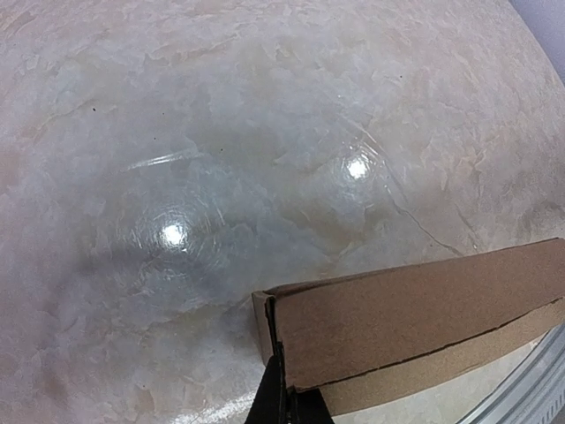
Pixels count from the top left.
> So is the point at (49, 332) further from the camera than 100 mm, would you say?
Yes.
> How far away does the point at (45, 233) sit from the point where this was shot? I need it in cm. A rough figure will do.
17 cm.
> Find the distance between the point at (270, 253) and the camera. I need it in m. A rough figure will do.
0.20 m.
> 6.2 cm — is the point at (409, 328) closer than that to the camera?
No.
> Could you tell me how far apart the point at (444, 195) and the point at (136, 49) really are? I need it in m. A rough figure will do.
0.29 m.
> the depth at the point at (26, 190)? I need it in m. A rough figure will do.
0.18 m.
